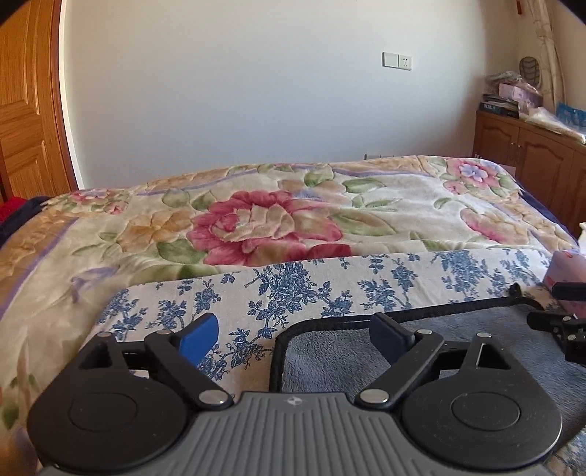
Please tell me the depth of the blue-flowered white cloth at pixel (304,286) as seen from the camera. 292 mm
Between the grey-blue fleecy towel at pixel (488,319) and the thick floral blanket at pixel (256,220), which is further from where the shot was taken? the thick floral blanket
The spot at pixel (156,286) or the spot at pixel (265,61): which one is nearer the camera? the spot at pixel (156,286)
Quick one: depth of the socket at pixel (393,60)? 1093 mm
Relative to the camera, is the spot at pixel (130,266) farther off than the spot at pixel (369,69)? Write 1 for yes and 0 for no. 0
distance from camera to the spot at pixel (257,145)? 1318 mm
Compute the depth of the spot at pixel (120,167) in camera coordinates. 1275 mm
